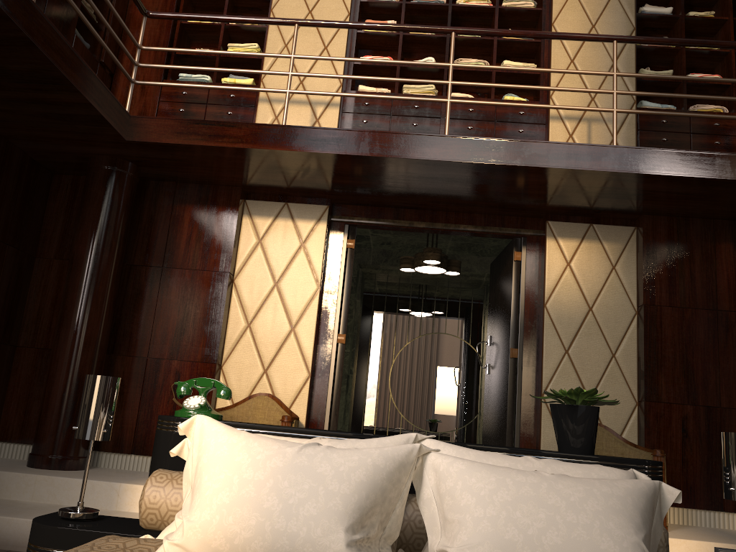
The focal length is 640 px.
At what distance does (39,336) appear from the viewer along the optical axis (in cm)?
421

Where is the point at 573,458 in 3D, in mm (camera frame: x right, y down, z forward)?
(600, 530, 1856)

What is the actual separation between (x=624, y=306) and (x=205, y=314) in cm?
275

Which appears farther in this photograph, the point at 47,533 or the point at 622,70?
the point at 622,70

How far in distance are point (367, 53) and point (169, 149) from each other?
2003 millimetres

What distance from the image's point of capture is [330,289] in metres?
4.43

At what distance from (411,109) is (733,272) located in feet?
7.92

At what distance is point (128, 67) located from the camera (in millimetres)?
4810

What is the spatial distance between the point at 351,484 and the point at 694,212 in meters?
3.69

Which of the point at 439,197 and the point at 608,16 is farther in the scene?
the point at 608,16

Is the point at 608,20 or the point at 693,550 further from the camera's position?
the point at 608,20

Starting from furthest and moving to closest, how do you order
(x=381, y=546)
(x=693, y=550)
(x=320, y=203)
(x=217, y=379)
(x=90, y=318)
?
(x=320, y=203), (x=217, y=379), (x=90, y=318), (x=693, y=550), (x=381, y=546)

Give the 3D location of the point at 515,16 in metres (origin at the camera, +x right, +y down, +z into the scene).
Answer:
(1.15, -2.02, 4.97)

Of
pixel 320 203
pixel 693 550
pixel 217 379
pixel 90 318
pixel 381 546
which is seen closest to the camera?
pixel 381 546

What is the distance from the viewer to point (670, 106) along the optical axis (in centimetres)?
467

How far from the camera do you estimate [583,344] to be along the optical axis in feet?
13.6

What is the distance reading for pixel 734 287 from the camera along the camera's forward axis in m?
4.08

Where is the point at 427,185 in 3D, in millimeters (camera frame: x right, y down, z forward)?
(379, -576, 4071)

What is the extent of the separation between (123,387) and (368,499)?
3.31 meters

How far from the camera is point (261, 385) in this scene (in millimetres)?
4164

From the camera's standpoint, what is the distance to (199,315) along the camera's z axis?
4192 millimetres

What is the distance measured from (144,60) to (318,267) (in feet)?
6.98

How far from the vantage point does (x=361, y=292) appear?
6076 mm
